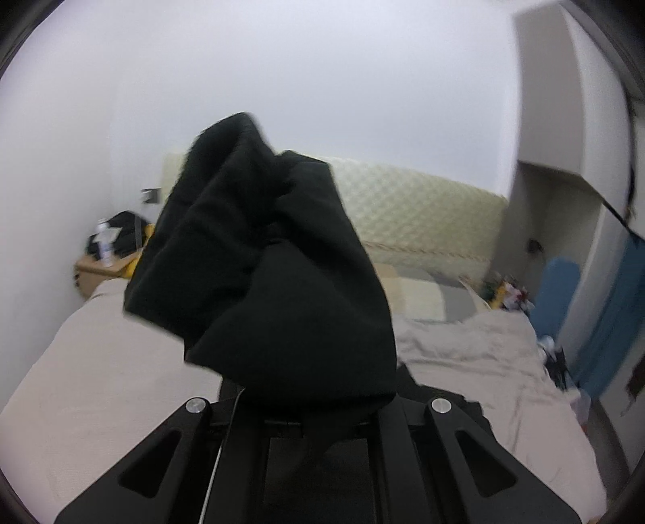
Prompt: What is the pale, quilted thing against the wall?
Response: A headboard

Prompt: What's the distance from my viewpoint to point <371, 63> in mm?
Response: 818 mm.

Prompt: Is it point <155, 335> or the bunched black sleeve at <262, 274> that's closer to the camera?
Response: The bunched black sleeve at <262, 274>.

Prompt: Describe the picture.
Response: A black gripper holds up dark fabric over a bed with pale sheets and a quilted headboard, with a small bedside table on the left and blue fabric hanging on the right.

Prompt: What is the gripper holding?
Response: A bunched black cloth

